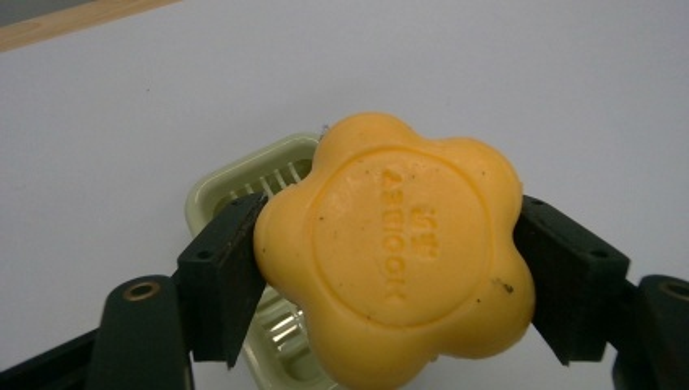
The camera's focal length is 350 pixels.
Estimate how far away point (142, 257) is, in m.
0.197
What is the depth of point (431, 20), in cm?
28.4
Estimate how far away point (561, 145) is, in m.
0.229
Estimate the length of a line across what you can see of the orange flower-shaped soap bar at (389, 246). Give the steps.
Real size ≈ 5.3 cm
Edge pixels: (273, 286), (520, 202)
Apparent size = √((520 − 273)² + (286 − 202)²) = 261 px
